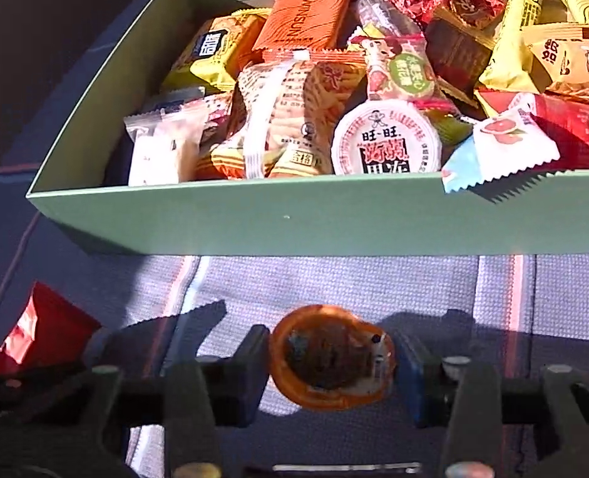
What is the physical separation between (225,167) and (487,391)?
0.615ft

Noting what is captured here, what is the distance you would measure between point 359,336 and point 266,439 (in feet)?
0.26

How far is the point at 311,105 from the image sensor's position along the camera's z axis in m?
0.23

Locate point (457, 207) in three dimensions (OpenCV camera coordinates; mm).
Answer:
(62, -12, 170)

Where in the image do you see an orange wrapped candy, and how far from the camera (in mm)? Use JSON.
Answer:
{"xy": [330, 358], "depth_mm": 137}

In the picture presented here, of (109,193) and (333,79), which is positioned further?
(333,79)

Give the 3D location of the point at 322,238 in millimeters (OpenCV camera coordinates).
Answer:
(12, 0, 207)

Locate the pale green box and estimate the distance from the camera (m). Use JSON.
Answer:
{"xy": [249, 221], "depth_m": 0.204}

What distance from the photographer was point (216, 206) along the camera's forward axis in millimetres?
197

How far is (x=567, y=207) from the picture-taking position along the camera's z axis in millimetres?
156

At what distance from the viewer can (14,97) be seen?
869 millimetres

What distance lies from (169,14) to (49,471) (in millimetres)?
359

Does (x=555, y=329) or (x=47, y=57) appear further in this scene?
(x=47, y=57)

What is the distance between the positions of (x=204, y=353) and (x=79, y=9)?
111.8cm

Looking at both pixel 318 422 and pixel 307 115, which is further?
pixel 307 115

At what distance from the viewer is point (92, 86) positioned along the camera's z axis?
0.875 ft

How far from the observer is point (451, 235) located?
0.19 m

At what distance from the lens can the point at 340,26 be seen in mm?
289

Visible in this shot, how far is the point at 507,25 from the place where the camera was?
0.793ft
